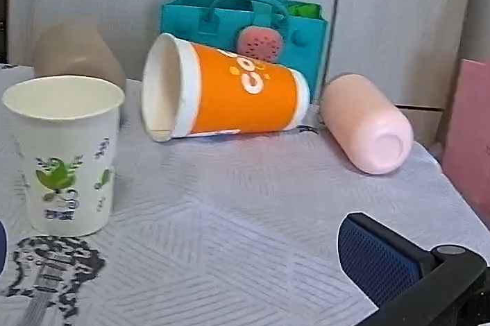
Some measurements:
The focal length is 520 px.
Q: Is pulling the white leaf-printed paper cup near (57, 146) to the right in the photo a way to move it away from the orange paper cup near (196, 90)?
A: No
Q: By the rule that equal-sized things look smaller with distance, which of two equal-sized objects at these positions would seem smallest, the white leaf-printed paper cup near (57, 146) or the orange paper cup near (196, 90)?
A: The orange paper cup
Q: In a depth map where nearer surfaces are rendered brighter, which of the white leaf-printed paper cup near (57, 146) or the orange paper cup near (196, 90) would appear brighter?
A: The white leaf-printed paper cup
